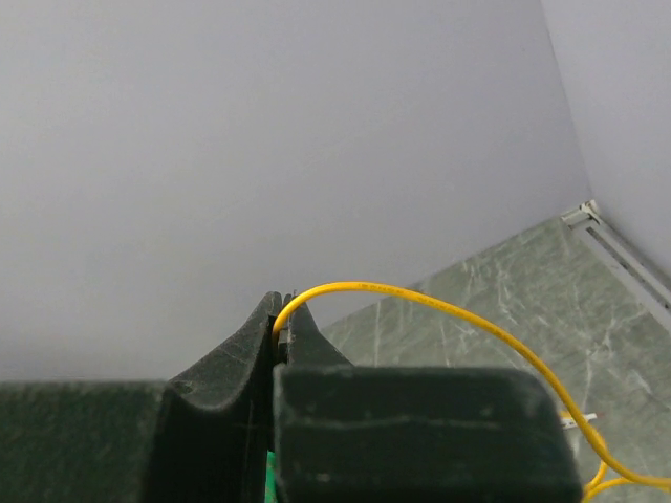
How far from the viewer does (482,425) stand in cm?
3.3

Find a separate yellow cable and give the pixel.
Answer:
(447, 307)

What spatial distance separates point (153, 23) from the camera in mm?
522

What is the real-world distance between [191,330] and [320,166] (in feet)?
1.328

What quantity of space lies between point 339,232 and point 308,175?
0.375ft

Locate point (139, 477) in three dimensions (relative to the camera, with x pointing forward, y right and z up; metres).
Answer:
(0.029, -0.013, -0.015)

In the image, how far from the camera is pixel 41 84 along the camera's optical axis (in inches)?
21.46

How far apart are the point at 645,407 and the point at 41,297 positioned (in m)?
0.886

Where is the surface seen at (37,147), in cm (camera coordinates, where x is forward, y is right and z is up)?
(59.4, -41.2, 14.4)

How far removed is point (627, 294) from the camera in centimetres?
61.5

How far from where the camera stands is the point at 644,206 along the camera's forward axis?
1.957ft

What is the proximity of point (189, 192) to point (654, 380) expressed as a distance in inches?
25.03

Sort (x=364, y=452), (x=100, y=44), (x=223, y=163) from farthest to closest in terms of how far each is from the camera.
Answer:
(x=223, y=163) > (x=100, y=44) > (x=364, y=452)

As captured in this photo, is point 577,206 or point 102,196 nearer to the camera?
point 102,196

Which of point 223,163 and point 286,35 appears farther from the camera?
point 223,163

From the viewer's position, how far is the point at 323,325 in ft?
2.717

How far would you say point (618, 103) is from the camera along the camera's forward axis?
523mm

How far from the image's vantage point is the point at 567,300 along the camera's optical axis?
2.139ft
